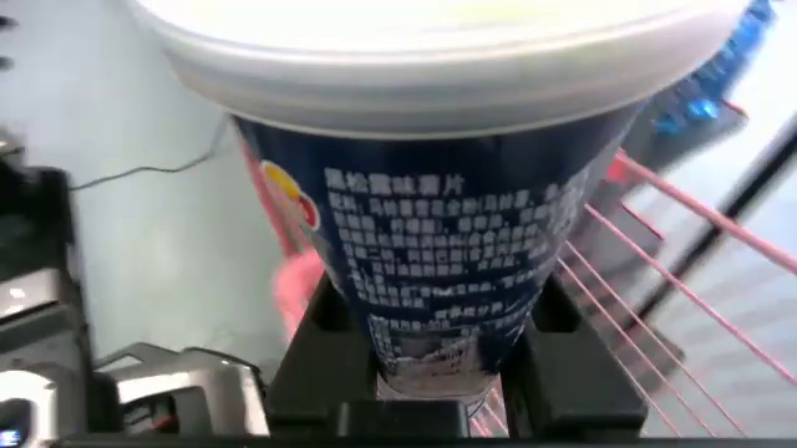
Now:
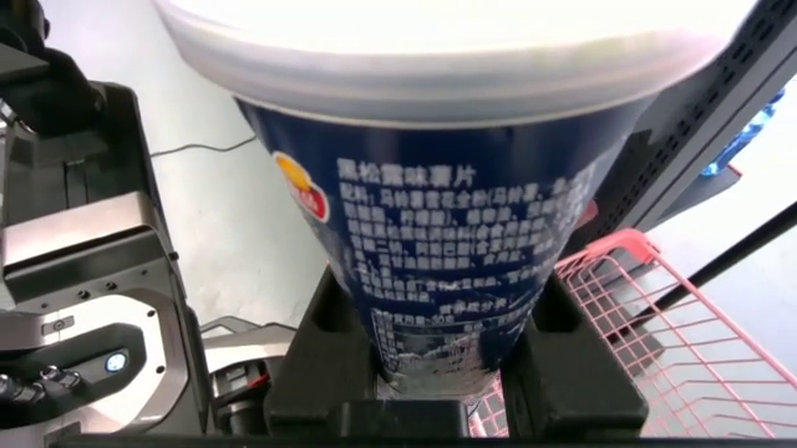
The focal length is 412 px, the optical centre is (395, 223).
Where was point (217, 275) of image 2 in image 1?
[155, 303]
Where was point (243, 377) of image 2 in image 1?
[147, 418]
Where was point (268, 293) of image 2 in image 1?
[209, 319]
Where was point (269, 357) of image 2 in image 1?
[180, 388]
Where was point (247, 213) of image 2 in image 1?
[193, 234]
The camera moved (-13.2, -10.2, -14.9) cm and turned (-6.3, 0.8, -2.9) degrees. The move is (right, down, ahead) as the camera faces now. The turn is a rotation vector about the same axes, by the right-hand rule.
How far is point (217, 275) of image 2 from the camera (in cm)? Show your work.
Match in image 1: (155, 303)
Lens distortion: small
With the camera's turn undone = (155, 303) rotated by (6.3, -0.8, 2.9) degrees = (148, 245)
Shift in x = 148 − 217 = -69 px
Pixels from centre = 148 − 395 = -247 px
Depth = (focal length × move right − pixels from centre × move ahead) ÷ shift = (412 × (-13.2) − (-247) × (-14.9)) ÷ (-69) = (-5438.4 − 3680.3) ÷ (-69) = -9118.7 ÷ (-69) = 132.2 cm
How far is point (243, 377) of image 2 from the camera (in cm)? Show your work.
Match in image 1: (147, 418)
Lens distortion: small
With the camera's turn undone = (147, 418) rotated by (6.3, -0.8, 2.9) degrees = (142, 354)
Shift in x = 142 − 243 = -101 px
Pixels from centre = 142 − 395 = -253 px
Depth = (focal length × move right − pixels from centre × move ahead) ÷ shift = (412 × (-13.2) − (-253) × (-14.9)) ÷ (-101) = (-5438.4 − 3769.7) ÷ (-101) = -9208.1 ÷ (-101) = 91.2 cm
